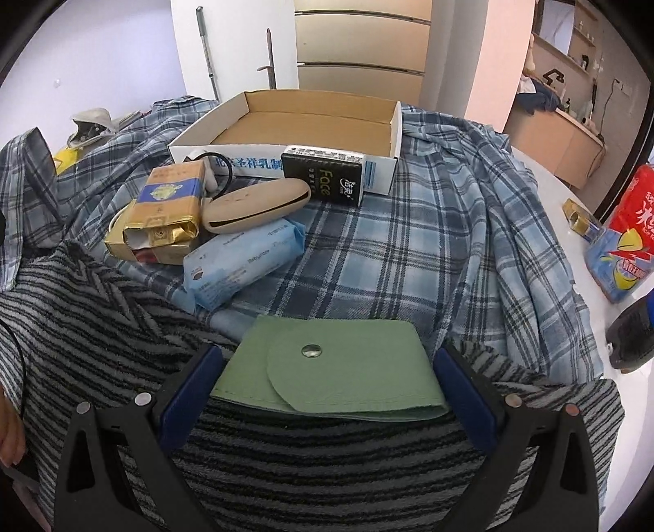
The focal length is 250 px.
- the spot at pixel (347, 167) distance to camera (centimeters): 17
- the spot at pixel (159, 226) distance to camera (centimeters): 14
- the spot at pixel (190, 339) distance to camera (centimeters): 12
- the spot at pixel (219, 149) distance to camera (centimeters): 20
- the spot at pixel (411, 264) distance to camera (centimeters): 18
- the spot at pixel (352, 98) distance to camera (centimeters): 29
